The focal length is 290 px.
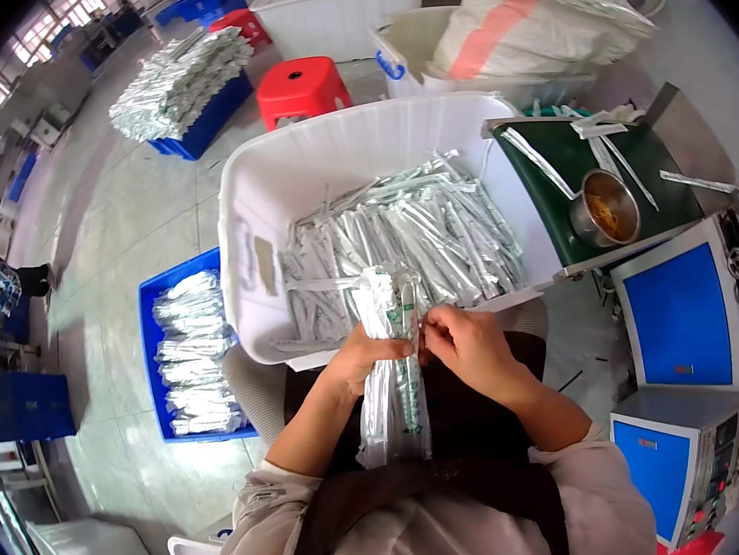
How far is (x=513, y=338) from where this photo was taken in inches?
17.80

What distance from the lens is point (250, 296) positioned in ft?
1.884

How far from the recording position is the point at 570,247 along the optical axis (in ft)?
1.398

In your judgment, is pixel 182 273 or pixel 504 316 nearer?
pixel 504 316

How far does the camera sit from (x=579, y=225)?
407 mm

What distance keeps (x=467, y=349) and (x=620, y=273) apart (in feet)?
2.736

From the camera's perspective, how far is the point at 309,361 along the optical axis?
465 mm

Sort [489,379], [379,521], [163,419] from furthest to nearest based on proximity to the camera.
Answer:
[163,419] → [489,379] → [379,521]

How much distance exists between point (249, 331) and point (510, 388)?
0.455 m

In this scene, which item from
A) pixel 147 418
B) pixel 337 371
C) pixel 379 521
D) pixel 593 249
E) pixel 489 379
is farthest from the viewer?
pixel 147 418

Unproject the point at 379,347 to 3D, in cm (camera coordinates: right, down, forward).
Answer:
(1.0, 6.7, 27.4)

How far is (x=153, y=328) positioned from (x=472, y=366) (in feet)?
3.150

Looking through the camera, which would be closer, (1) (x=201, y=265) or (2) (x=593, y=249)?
(2) (x=593, y=249)

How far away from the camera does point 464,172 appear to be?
0.892 meters

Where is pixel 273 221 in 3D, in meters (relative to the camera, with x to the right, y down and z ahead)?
(-0.269, -0.159, 0.783)

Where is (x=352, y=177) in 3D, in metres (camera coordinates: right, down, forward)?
(-0.050, -0.293, 0.824)

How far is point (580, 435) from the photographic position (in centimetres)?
23.4

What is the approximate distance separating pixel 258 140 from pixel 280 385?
1.670 feet

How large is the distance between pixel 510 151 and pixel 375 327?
457 millimetres

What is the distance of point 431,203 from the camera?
2.373 feet

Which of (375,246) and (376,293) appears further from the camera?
(375,246)

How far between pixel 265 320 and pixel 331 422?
0.364 m

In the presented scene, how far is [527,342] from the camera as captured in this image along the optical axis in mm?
441
